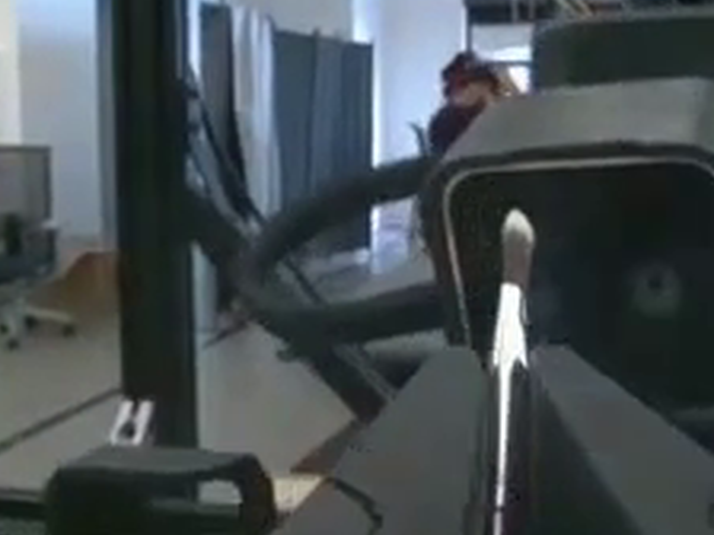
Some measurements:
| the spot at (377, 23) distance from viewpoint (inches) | 201.0 |
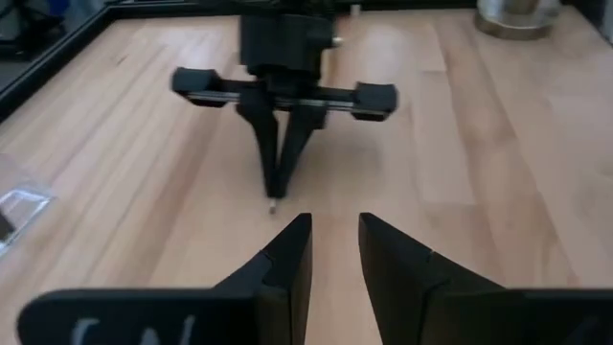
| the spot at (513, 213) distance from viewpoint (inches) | 9.5 |
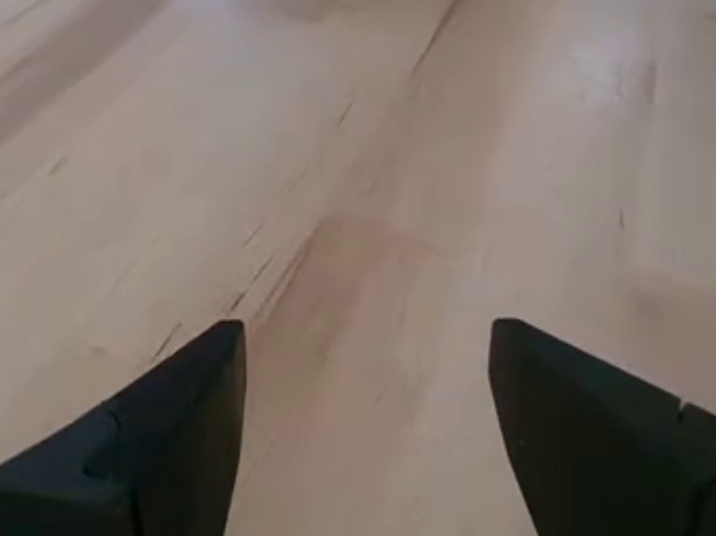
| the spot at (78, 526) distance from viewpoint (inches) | 1.9 |
